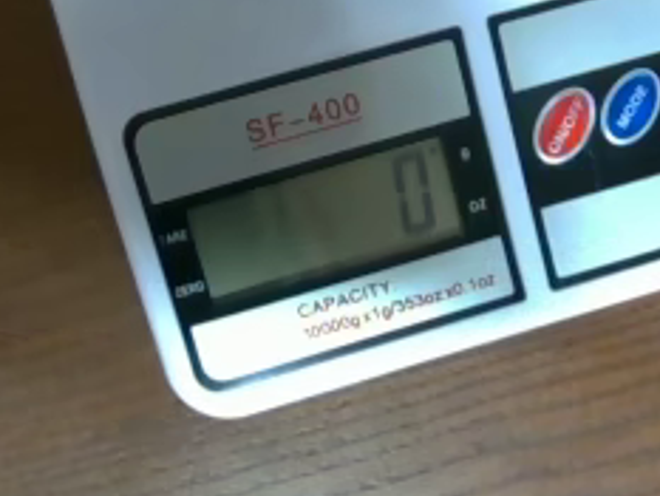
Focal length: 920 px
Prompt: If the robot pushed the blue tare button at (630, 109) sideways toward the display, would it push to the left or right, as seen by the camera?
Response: left

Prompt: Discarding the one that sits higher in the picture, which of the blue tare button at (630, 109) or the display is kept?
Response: the display

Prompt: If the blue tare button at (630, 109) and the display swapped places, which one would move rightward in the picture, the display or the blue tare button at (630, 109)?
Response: the display

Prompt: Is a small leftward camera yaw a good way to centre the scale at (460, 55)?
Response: no

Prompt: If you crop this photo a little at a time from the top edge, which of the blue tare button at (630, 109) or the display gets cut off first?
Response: the blue tare button

